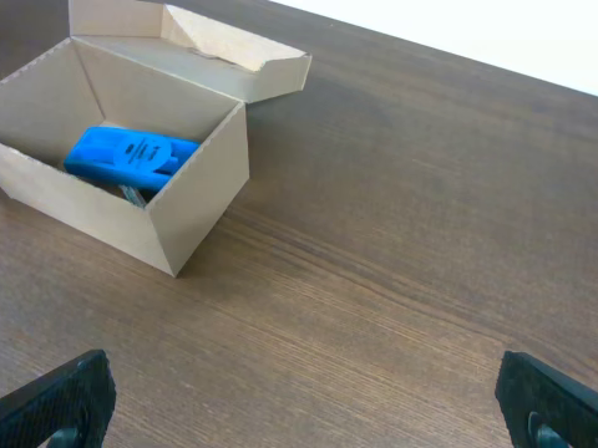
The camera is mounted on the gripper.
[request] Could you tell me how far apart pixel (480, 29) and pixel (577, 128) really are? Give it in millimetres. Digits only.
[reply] 190
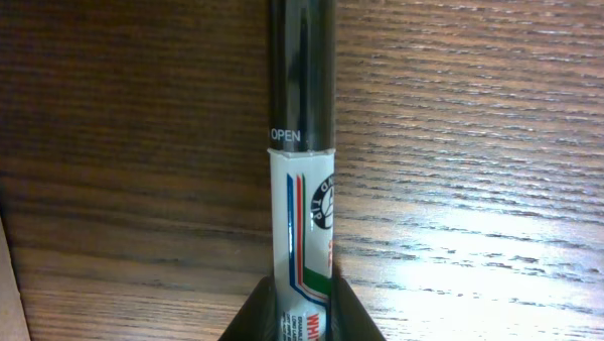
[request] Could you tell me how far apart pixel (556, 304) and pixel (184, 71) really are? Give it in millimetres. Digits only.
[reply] 124
